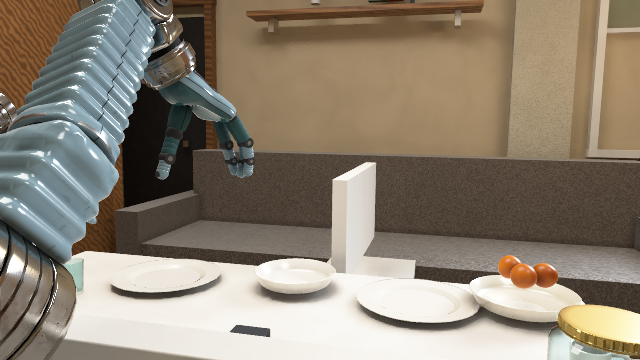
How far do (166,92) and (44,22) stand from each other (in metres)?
2.29

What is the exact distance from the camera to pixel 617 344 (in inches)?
21.75

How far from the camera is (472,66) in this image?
11.070 feet

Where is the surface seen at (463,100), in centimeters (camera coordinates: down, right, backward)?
(-56.6, 102.2, -341.4)

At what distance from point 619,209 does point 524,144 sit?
27.01 inches

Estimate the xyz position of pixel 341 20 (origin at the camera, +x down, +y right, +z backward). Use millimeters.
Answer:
(-1184, 160, -3557)

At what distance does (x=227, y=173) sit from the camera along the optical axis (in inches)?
131.93

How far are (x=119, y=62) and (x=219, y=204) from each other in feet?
10.05

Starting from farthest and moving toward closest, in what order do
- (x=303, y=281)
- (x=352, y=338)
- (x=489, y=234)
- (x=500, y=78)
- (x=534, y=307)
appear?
(x=500, y=78), (x=489, y=234), (x=303, y=281), (x=534, y=307), (x=352, y=338)

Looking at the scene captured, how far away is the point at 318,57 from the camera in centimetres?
362.9

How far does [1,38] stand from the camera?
212.8 centimetres

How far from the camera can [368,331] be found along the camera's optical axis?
1.08m

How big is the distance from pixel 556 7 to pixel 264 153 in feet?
6.90

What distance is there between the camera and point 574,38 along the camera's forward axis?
304.1 cm

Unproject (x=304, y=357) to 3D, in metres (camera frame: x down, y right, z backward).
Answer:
(0.141, -0.012, -0.380)

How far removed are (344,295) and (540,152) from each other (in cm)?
237.5

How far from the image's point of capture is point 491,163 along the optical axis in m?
2.92

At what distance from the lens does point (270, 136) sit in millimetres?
3792

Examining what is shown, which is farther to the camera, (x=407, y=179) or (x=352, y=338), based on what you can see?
(x=407, y=179)

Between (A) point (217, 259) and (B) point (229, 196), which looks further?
(B) point (229, 196)

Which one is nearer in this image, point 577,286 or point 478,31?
point 577,286

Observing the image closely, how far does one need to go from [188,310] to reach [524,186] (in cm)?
232.9

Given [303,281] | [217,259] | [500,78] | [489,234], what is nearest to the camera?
[303,281]
